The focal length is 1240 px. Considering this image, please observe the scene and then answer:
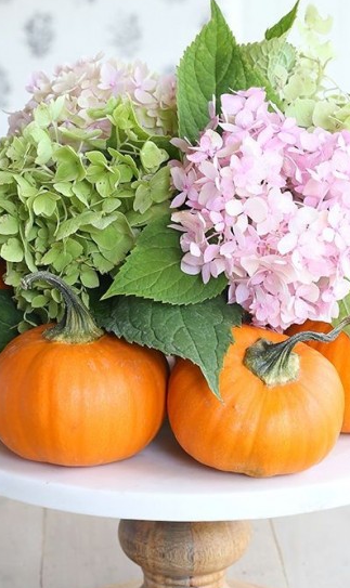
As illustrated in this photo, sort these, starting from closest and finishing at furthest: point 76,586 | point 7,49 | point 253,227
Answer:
point 253,227 < point 76,586 < point 7,49

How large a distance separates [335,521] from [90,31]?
1461mm

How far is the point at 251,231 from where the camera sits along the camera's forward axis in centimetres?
83

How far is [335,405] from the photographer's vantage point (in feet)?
2.87

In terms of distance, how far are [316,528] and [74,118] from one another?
66 centimetres

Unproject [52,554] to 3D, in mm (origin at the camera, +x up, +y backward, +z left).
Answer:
(-279, -1323, 131)

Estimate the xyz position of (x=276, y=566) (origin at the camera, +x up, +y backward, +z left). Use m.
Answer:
(-0.29, -1.30, -0.11)

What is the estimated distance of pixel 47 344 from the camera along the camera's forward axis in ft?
2.89

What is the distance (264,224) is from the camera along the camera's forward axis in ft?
2.71

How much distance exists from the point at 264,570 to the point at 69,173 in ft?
1.95

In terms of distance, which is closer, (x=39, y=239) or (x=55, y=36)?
(x=39, y=239)

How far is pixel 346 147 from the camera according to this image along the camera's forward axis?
33.1 inches

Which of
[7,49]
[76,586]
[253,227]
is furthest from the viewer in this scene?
[7,49]

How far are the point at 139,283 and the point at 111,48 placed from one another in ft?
5.94

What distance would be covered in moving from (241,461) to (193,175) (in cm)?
20

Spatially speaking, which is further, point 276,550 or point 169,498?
point 276,550

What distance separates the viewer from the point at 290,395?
0.86m

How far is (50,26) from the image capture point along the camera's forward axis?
255 centimetres

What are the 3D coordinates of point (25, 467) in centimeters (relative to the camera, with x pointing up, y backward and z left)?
(-12, -88, 11)

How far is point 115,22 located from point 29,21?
0.59 feet

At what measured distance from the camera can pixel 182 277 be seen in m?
0.87

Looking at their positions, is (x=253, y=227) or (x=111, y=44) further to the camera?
(x=111, y=44)

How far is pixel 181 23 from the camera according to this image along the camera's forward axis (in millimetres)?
2610
